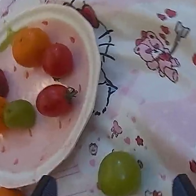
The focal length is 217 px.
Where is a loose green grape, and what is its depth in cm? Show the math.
Position in the image: (119, 175)
Edge pixels: (98, 172), (141, 176)
Size in the image = sqrt((141 - 98)^2 + (176 - 172)^2) = 43 px
Actual size ≈ 3.0 cm
Distance from the camera = focal length * actual size / size in the image = 217 * 3.0 / 43 = 15.1 cm
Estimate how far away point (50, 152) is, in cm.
19.1
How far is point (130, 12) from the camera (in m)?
0.168
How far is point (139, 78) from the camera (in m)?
0.169
